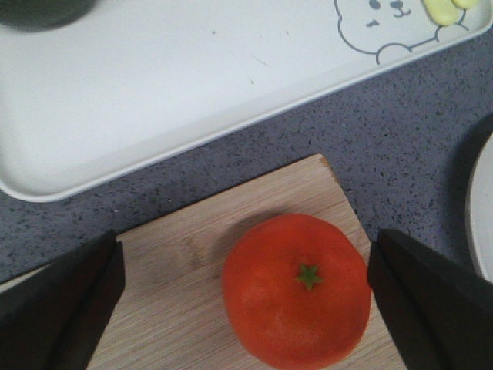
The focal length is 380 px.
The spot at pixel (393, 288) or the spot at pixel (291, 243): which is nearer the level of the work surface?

spot at pixel (291, 243)

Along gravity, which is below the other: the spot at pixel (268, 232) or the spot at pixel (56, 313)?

spot at pixel (268, 232)

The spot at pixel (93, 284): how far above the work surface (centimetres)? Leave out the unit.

13.6

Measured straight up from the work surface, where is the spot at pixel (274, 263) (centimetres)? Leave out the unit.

7.1

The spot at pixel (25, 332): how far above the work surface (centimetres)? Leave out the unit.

15.9

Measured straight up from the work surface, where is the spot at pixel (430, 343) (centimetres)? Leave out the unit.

15.4

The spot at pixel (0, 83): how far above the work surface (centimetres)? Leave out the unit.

0.0

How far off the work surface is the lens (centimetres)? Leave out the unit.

23.4

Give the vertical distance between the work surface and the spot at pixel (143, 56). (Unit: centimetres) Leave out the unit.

0.0

